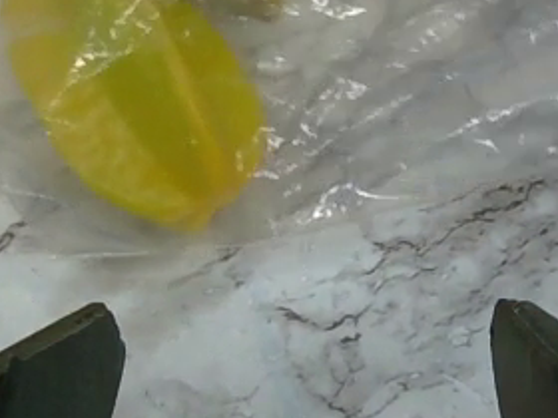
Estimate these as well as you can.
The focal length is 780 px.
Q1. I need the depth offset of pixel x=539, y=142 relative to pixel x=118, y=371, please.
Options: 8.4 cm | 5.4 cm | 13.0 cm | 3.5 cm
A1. 13.0 cm

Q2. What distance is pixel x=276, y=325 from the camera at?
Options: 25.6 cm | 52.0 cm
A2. 25.6 cm

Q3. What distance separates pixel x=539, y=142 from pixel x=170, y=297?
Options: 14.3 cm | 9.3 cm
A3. 14.3 cm

